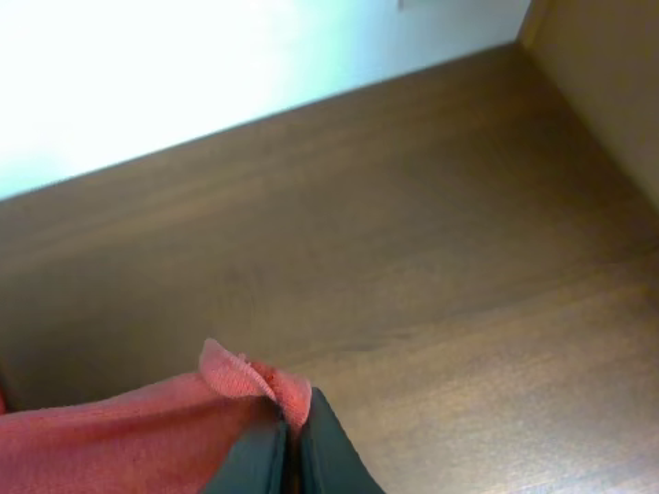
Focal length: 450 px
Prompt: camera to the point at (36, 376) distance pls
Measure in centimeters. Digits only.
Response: 56.4

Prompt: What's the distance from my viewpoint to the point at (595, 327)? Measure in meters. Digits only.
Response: 0.576

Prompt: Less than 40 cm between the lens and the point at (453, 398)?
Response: no

